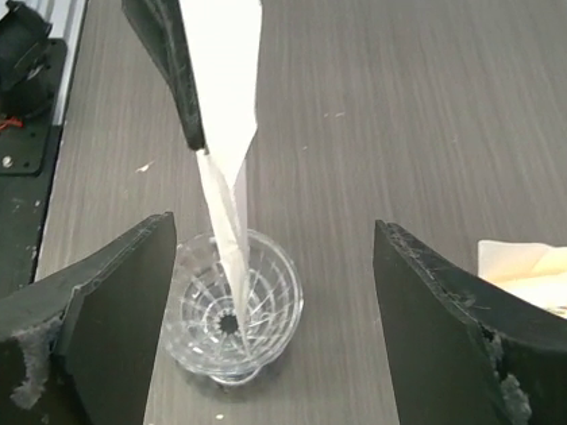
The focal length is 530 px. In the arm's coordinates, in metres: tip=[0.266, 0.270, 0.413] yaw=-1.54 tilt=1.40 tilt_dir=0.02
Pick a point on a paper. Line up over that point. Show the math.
Paper: at (220, 7)
Going straight down, the gripper lands at: (245, 374)
Error right in the picture ≈ -0.018 m
Error up in the picture ≈ 0.066 m
Picture right, in the arm's axes = (cos(yaw), sin(yaw)) = (cos(-1.54), sin(-1.54)) = (0.031, -1.000)
Picture up, in the arm's axes = (-sin(yaw), cos(yaw)) = (1.000, 0.031)
Move = error right × picture right + error up × picture up = -0.018 × (0.031, -1.000) + 0.066 × (1.000, 0.031) = (0.065, 0.020) m
Goal = tip + move = (0.266, 0.270) + (0.065, 0.020) = (0.331, 0.290) m
Distance to move = √(0.065² + 0.020²) = 0.068 m
Already lined up (within 0.02 m)? 0.068 ≥ 0.02, so no
